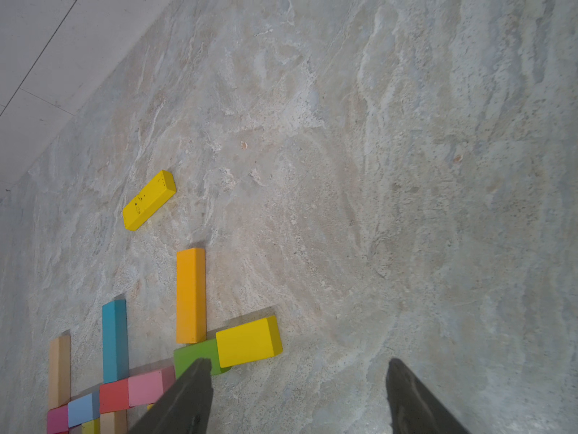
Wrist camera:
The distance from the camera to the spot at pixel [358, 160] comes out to 20.8 cm.
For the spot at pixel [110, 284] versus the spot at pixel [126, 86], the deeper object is the spot at pixel [126, 86].
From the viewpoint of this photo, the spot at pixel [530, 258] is 14.4 cm away.
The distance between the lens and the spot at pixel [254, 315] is 23.0 cm.
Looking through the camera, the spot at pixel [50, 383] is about 35.8 cm away.
